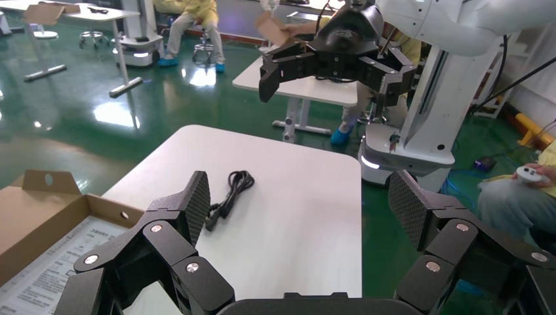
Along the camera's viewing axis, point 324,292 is 50 cm out.
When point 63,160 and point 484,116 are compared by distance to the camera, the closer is point 63,160.
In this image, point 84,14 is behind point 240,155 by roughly 155 cm.
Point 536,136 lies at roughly 281 cm from the camera.
